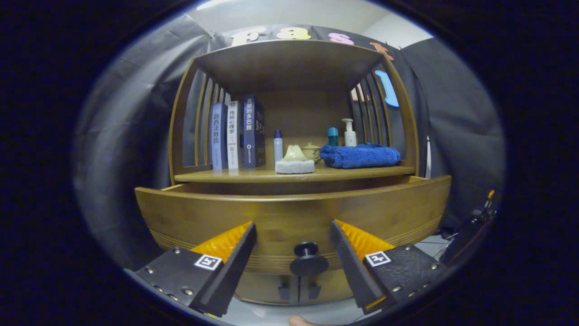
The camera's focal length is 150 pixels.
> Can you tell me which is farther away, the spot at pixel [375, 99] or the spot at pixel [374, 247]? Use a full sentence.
Of the pair the spot at pixel [375, 99] and the spot at pixel [374, 247], the one farther out is the spot at pixel [375, 99].
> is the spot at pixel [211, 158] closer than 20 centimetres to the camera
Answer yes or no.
No
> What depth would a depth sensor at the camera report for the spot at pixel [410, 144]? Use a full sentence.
The spot at pixel [410, 144] lies at roughly 26 centimetres from the camera.
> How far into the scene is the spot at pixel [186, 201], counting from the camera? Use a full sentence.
The camera depth at the spot at pixel [186, 201] is 14 centimetres.
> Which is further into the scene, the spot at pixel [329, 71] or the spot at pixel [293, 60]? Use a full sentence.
Seen from the camera, of the spot at pixel [329, 71] and the spot at pixel [293, 60] the further one is the spot at pixel [329, 71].
